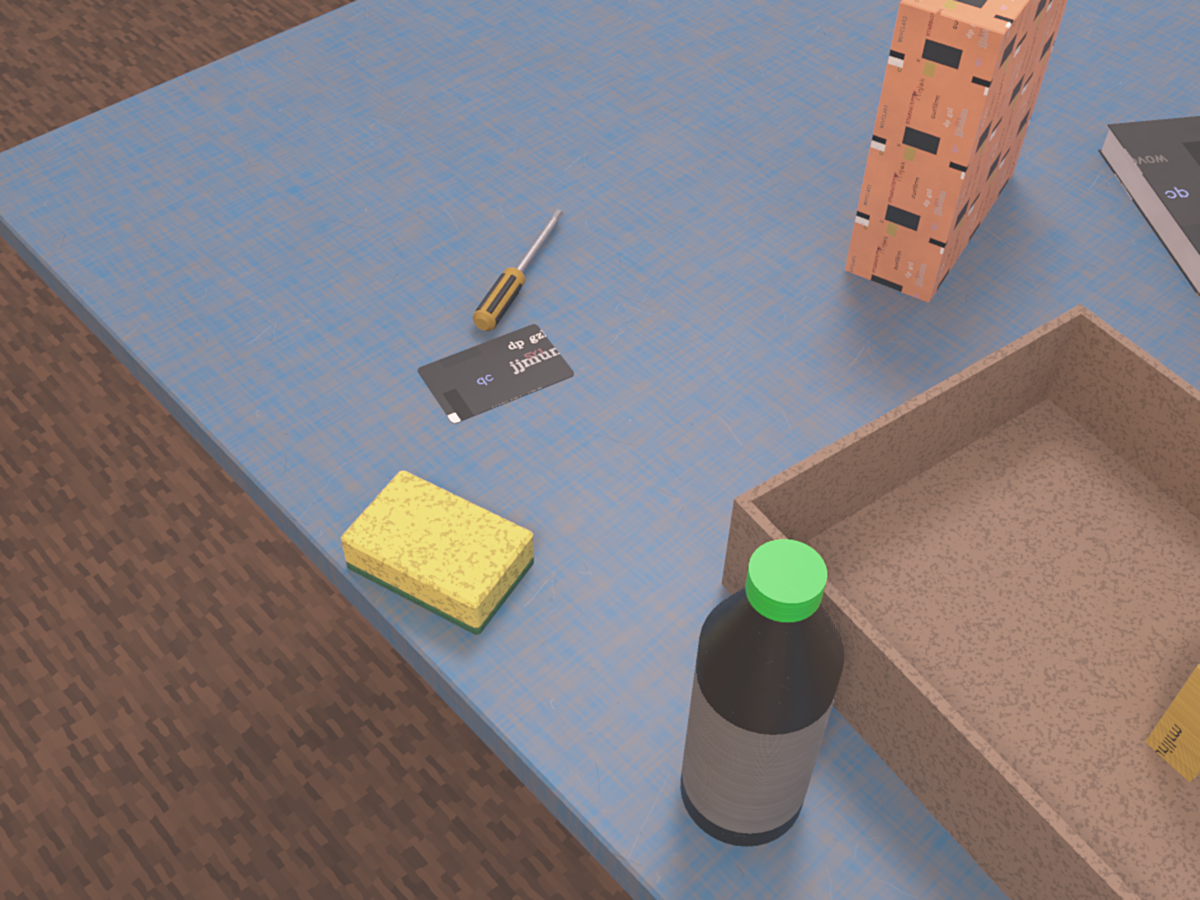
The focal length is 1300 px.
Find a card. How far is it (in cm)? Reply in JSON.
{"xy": [494, 373], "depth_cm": 81.8}
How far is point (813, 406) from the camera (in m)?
0.804
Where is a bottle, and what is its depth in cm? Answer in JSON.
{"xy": [761, 698], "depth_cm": 51.9}
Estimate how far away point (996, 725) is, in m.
0.657
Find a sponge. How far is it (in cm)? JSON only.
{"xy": [439, 551], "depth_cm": 69.2}
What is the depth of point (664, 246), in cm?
90.2
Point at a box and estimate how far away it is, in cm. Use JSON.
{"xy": [947, 133], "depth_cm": 77.5}
